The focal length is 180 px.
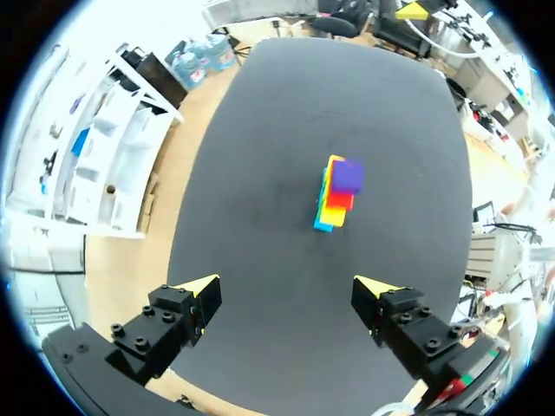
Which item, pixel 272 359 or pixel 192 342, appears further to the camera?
pixel 272 359

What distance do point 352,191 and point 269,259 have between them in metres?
0.200

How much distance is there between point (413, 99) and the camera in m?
0.328

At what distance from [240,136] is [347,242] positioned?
31.1cm

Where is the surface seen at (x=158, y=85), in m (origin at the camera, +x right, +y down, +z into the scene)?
(-1.140, -1.133, 1.030)

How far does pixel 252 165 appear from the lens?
1.170 feet

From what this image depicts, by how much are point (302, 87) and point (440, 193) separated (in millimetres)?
407

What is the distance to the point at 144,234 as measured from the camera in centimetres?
122.3

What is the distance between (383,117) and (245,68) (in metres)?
0.417

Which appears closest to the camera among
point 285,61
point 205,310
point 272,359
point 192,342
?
point 192,342

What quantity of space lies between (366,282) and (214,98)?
5.898 feet

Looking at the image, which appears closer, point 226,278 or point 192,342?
point 192,342

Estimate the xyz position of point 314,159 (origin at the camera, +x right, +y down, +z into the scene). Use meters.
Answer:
(0.055, -0.102, 0.340)

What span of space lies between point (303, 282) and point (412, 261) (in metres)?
0.217

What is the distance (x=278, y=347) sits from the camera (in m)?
0.292

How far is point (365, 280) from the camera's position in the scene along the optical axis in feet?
0.295

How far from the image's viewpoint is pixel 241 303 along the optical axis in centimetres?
31.7

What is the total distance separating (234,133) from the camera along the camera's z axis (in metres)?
0.376

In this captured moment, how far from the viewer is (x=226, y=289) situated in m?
0.326

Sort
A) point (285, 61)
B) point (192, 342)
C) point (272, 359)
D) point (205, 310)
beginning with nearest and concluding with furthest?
point (192, 342) < point (205, 310) < point (272, 359) < point (285, 61)

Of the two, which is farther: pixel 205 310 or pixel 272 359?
pixel 272 359

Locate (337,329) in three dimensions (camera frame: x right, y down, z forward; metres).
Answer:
(0.099, 0.223, 0.283)

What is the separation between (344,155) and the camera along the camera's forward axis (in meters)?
0.332
